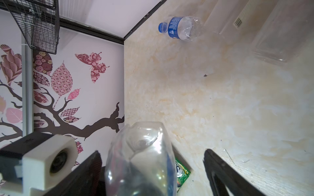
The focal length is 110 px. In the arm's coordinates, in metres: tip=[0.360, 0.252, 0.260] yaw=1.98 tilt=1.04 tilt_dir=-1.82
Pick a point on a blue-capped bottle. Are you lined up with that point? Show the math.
Blue-capped bottle: pixel (181, 28)
Spot straight below the gripper: (240, 124)
Offset right in the image ~ -0.099 m
Offset up in the image ~ 0.236 m
Image right, in the arm's axes = (cos(yaw), sin(yaw)) = (cos(1.98), sin(1.98)) = (-0.398, 0.917)
Image up, in the arm's axes = (-sin(yaw), cos(yaw)) = (-0.917, -0.398)
Move = offset right * image right + offset up * image up = -0.099 * (-0.398, 0.917) + 0.236 * (-0.917, -0.398) = (-0.177, -0.185) m
Goal = tip + move = (0.360, 0.252) + (-0.177, -0.185) = (0.183, 0.067) m
Distance to move = sqrt((-0.177)**2 + (-0.185)**2) = 0.256 m
Lined up (within 0.02 m)? 0.256 >= 0.02, so no
